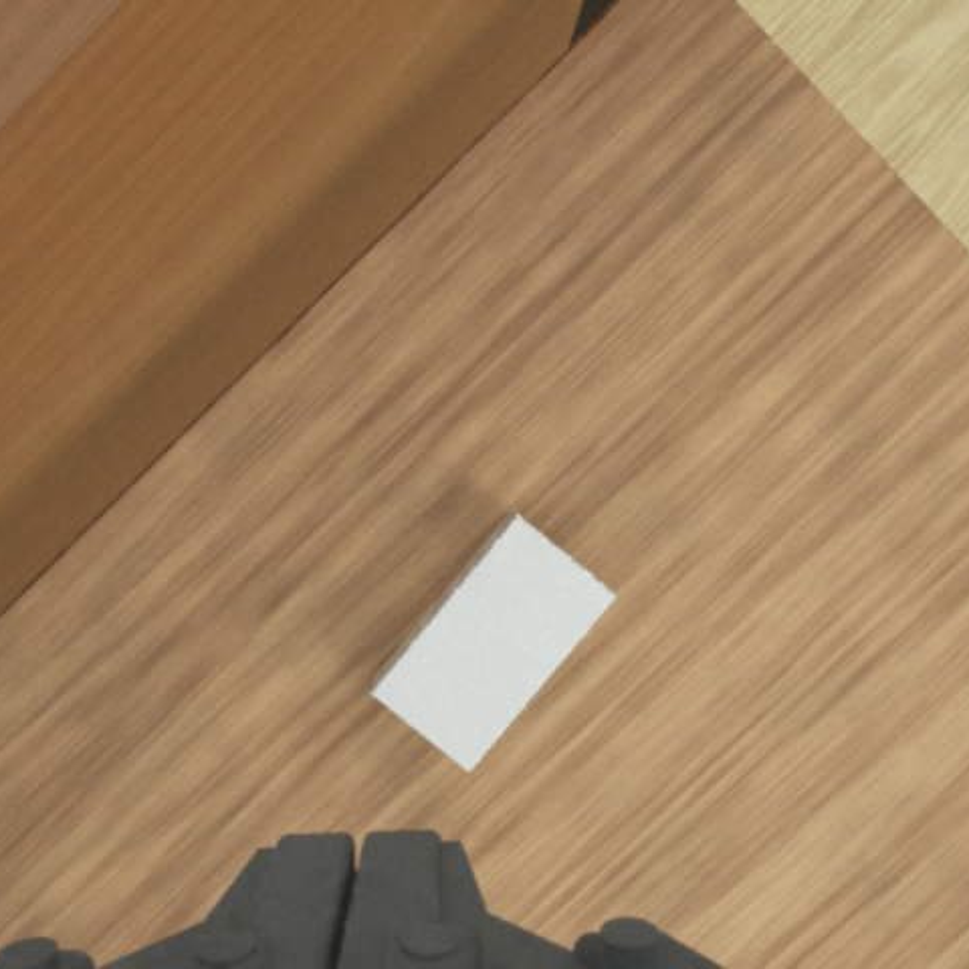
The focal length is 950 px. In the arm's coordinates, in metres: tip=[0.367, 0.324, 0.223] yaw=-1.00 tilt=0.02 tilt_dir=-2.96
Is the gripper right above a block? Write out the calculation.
Block: pixel (491, 640)
Going straight down, the gripper lands at: (426, 559)
Offset right in the image ≈ 0.024 m
Offset up in the image ≈ -0.028 m
Image right, in the arm's axes = (cos(yaw), sin(yaw)) = (cos(-1.00), sin(-1.00)) = (0.540, -0.841)
Image up, in the arm's axes = (-sin(yaw), cos(yaw)) = (0.841, 0.540)
Move = offset right × image right + offset up × image up = 0.024 × (0.540, -0.841) + (-0.028) × (0.841, 0.540) = (-0.011, -0.035) m
Target = tip + move = (0.367, 0.324) + (-0.011, -0.035) = (0.356, 0.289) m
Distance to move = √((-0.011)² + (-0.035)²) = 0.037 m
Lined up (within 0.02 m)? 0.037 ≥ 0.02, so no
